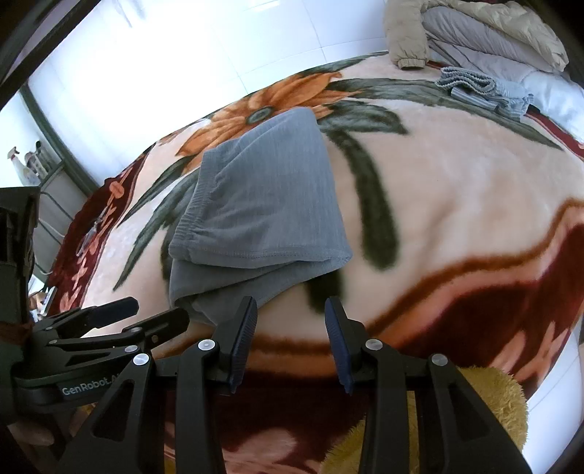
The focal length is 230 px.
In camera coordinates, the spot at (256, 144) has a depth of 0.210 metres.
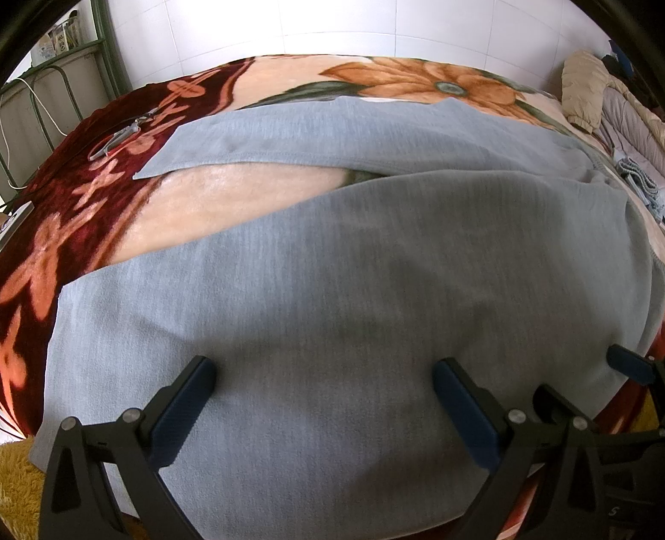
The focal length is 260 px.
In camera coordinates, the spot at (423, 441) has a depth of 0.082 metres.
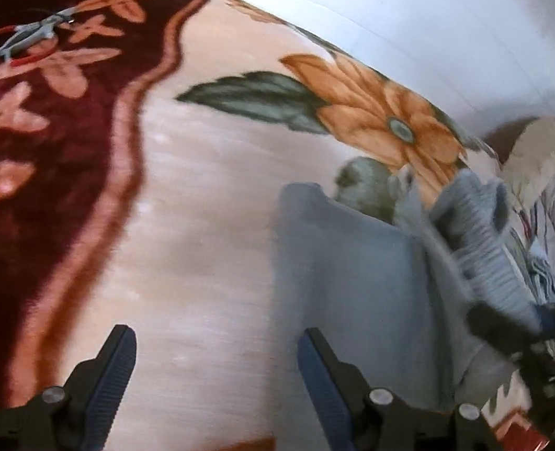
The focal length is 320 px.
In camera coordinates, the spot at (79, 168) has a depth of 0.204 metres.
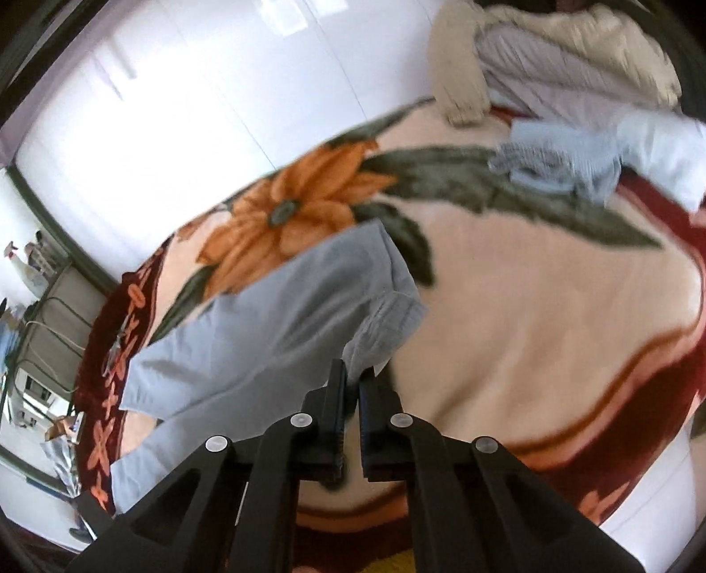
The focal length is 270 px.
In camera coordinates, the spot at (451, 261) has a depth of 0.262 metres.
